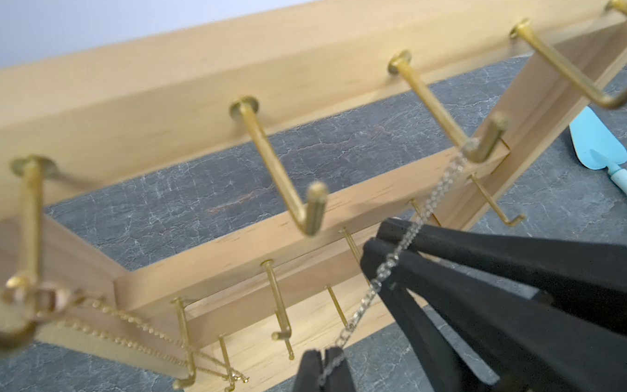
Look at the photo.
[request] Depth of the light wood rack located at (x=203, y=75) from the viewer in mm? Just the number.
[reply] 58
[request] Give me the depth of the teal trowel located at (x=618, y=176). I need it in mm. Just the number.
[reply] 384
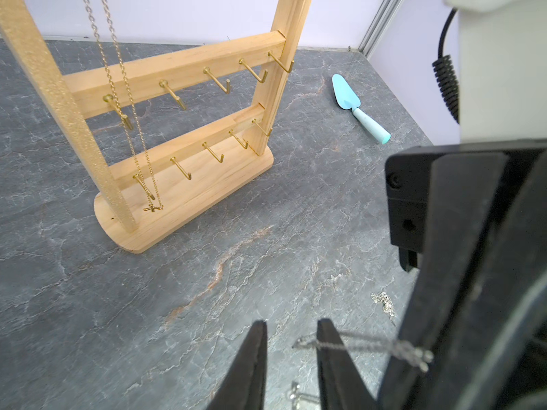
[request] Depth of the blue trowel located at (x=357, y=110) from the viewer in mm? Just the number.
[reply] 524
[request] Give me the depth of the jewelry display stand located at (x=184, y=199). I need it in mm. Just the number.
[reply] 322
